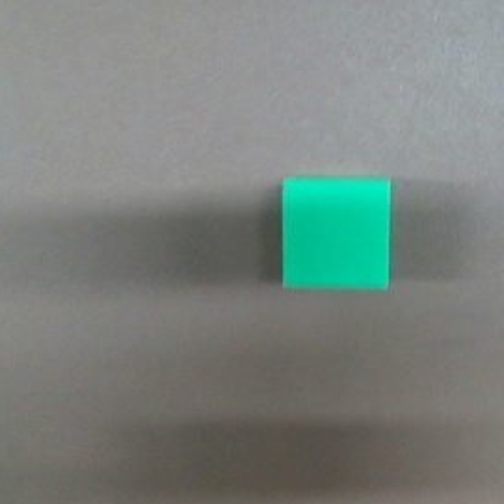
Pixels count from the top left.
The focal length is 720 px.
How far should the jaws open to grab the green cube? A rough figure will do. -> 4 centimeters
